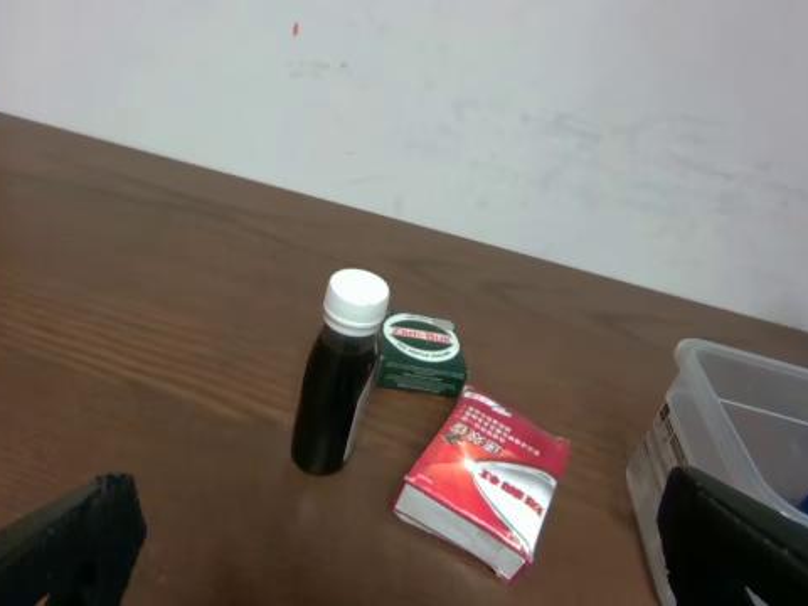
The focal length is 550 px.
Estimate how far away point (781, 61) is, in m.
0.49
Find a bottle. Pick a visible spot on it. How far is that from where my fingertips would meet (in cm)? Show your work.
Where the fingertips would meet: at (383, 497), depth ≈ 9.5 cm
Bottle: at (340, 367), depth ≈ 26.4 cm
Forward = object depth - fingertip depth = 26.4 - 9.5 = 16.9 cm
Right of the fingertips ≈ -2.2 cm
Down from the fingertips ≈ -0.3 cm
Total distance = √(forward² + right² + down²) = √(16.9² + (-2.2)² + (-0.3)²) = 17.0 cm
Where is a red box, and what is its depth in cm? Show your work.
Location: (475, 497)
Edges: (427, 446), (545, 515)
Size in the image = √((545 - 427)² + (515 - 446)²) = 137 px
Physical size ≈ 6.7 cm
Distance from the camera = focal length × physical size / size in the image = 550 × 6.7 / 137 = 26.9 cm
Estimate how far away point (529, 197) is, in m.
0.59
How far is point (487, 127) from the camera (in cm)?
55.9
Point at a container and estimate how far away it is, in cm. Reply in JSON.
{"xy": [781, 428], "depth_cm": 32.5}
